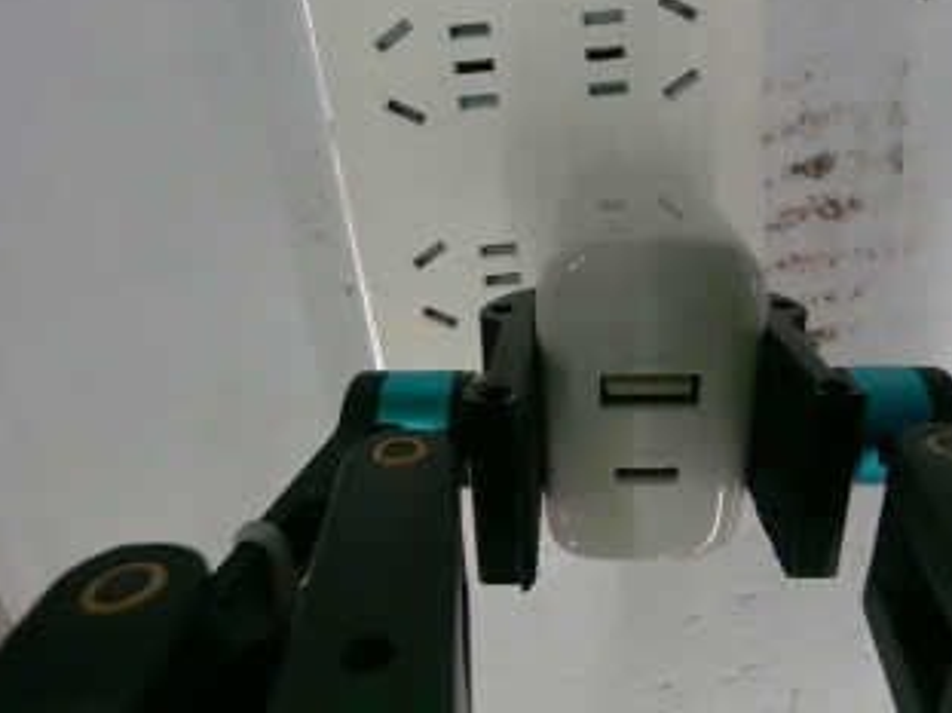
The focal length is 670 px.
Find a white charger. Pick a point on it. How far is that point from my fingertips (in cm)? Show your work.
Where the fingertips would meet: at (624, 384), depth ≈ 11.2 cm
White charger: at (650, 292), depth ≈ 9.0 cm
Forward = object depth - fingertip depth = 9.0 - 11.2 = -2.2 cm
Right of the fingertips ≈ 0.2 cm
Down from the fingertips ≈ -1.4 cm
Straight-line distance = √(forward² + right² + down²) = √((-2.2)² + 0.2² + (-1.4)²) = 2.6 cm
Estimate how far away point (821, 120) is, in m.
0.160
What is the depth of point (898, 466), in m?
0.074
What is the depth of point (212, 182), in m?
0.159
